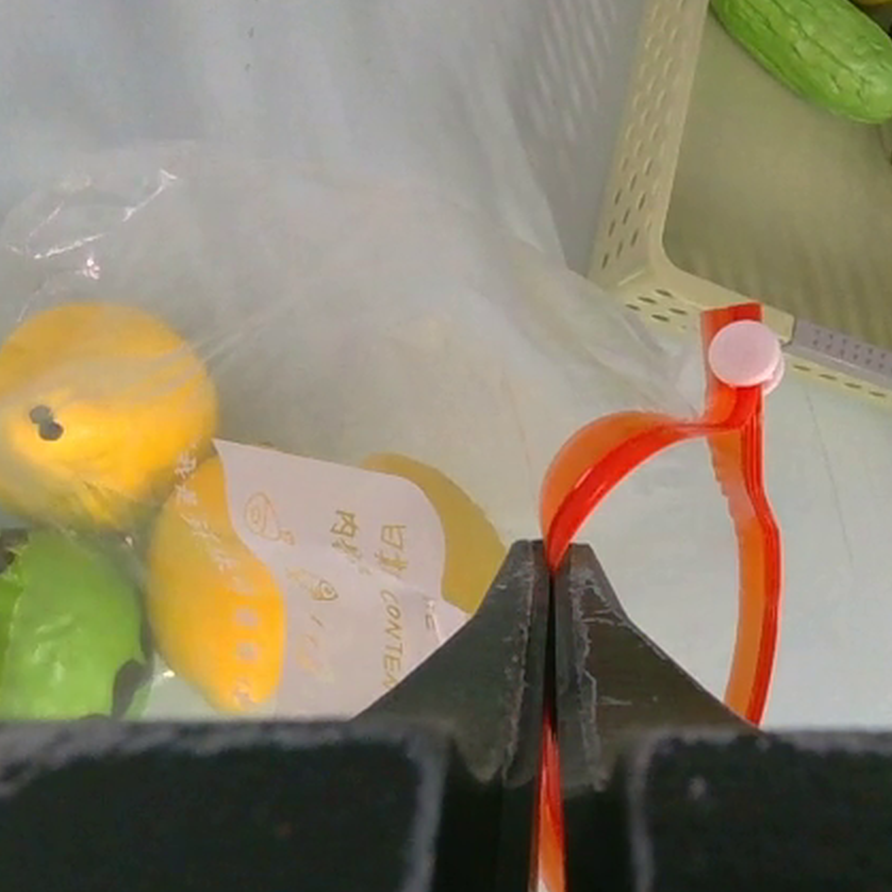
Input: Check whether the width of the round yellow fruit seen at (92, 399) is under 0.06 meters.
Output: no
Input: Taking depth into account, what's the distance between the white label seen at (337, 522) and the round yellow fruit seen at (92, 399) in meters? Tell me briefly.
Output: Just about 0.079 meters.
